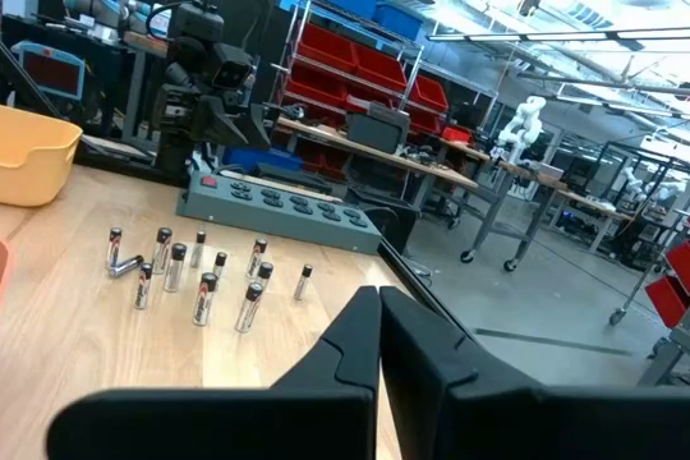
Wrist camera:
Which way and how far, on each of its three axes, should the hand travel to reach the black-and-silver battery @ (251, 304), in cm? Digits only. Positive means right and up and forward. -9.2, -14.4, 24.4
Operator check: the silver-and-black cylindrical battery @ (208, 279) left or right of TCP? left
would 10 cm of forward travel leave the gripper short of the silver-and-black cylindrical battery @ (208, 279)
(Y/N) Y
